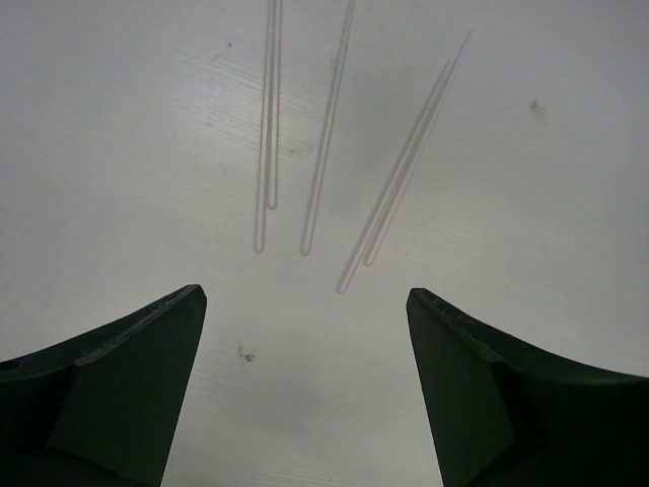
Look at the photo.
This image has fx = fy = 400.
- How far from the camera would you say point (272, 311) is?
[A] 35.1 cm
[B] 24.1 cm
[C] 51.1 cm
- A
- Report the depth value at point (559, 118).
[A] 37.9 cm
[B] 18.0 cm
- A
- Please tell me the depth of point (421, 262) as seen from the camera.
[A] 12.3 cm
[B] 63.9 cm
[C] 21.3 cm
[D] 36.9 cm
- D
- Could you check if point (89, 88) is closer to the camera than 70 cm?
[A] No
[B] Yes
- B
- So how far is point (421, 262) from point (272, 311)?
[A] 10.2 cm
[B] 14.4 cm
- B
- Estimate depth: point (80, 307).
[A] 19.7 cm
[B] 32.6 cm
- B
